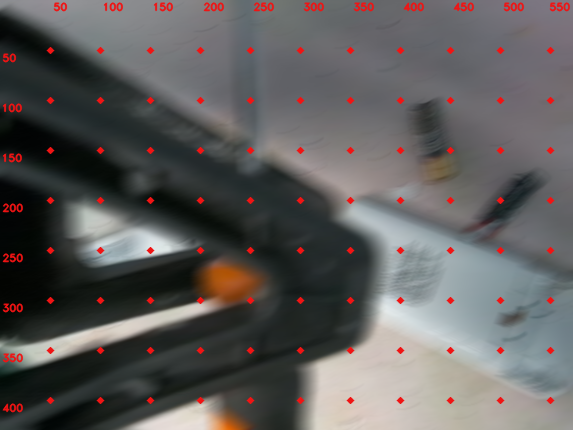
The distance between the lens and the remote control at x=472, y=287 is 21.7 centimetres.
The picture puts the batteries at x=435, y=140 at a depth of 24.7 centimetres.
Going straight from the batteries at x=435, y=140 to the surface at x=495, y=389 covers 12.8 centimetres.
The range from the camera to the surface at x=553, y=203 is 23.4 centimetres.
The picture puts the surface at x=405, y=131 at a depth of 26.2 centimetres.
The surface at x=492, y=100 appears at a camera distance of 25.4 centimetres.
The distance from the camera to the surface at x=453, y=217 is 24.4 centimetres.
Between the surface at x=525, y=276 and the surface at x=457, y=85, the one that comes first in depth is the surface at x=525, y=276.
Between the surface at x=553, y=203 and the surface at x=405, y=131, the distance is 8.5 centimetres.
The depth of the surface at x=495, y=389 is 21.8 centimetres.
